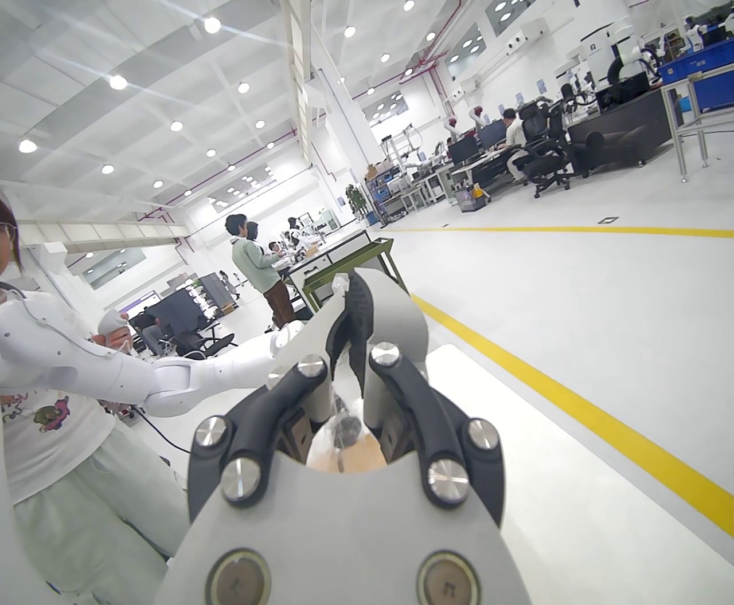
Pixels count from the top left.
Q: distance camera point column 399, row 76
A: Approx. 20.7 feet.
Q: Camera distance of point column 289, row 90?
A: Approx. 17.8 feet.
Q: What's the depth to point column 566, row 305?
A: Approx. 4.9 feet.
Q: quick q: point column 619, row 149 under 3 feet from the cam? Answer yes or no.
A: No.
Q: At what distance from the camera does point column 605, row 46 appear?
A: Approx. 7.4 feet.
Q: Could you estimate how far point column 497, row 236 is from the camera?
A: Approx. 9.4 feet.
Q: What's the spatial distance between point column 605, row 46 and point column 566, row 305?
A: Approx. 9.2 feet.
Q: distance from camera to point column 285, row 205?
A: Approx. 21.2 feet.
